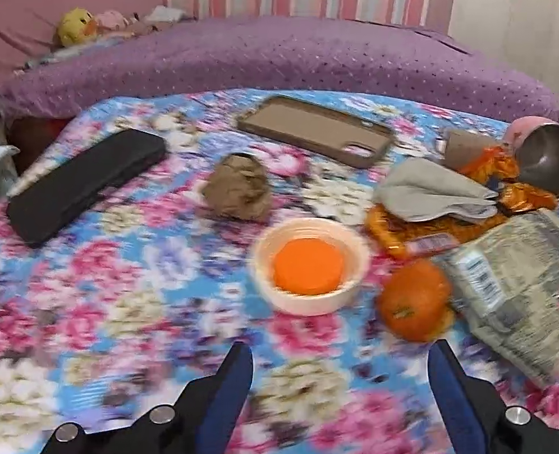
camera depth of the orange wrapper at (395, 236) (centimeters) ... 19.8
deeper object, the orange peel at (415, 301) vs the orange lid at (311, 264) ... orange lid
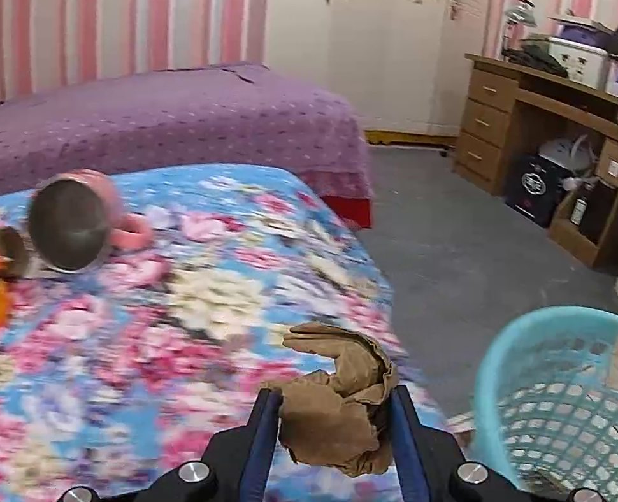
camera depth of the pink mug at (77, 223) (centimeters) ... 28.8
deeper object, the flowered cover at (77, 408) vs the surface at (162, 197) ... surface at (162, 197)
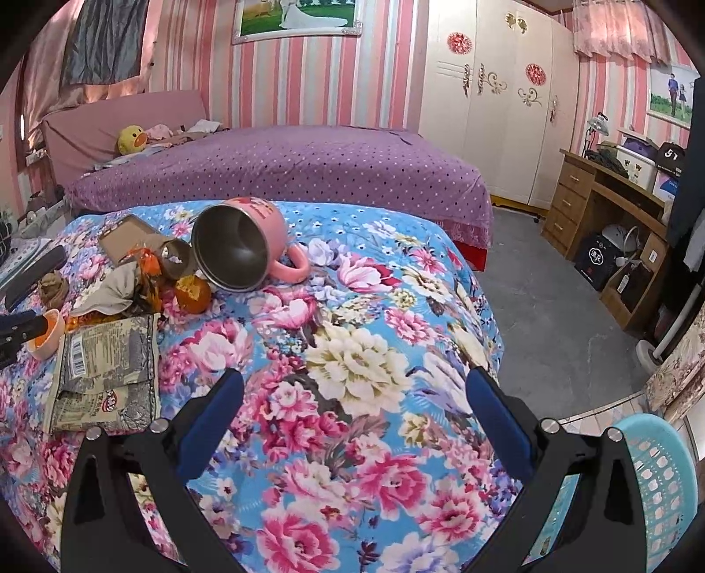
camera depth of the surface at (346, 446) (centimeters) ... 12.5
deeper object, the mug at (240, 247) vs the surface at (555, 150) ... surface at (555, 150)
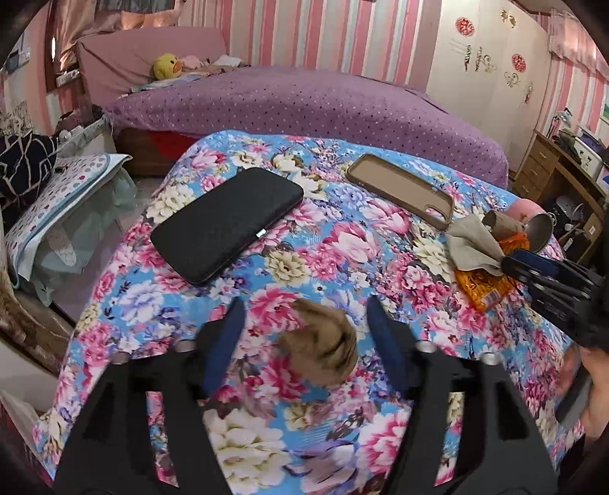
camera depth of the tan phone case at (399, 190) (centimeters) ... 28.1
deeper object, the floral quilt at (266, 267) vs the purple bed at (305, 103) ... purple bed
